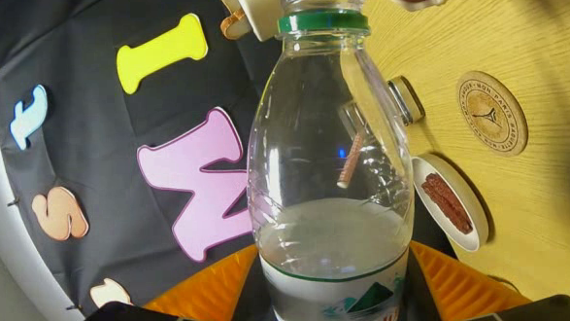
At what distance from the camera does the round coaster at (491, 112) appear? Answer: 10.2 inches
At what distance from the camera does the plastic bottle at (332, 181) appear? Answer: 4.0 inches
At what distance from the camera does the surface at (494, 104) appear? Answer: 9.7 inches
At what distance from the camera does the surface at (117, 108) appear? Answer: 31.7 inches
At what distance from the camera does the surface at (477, 113) appear? Answer: 11.4 inches
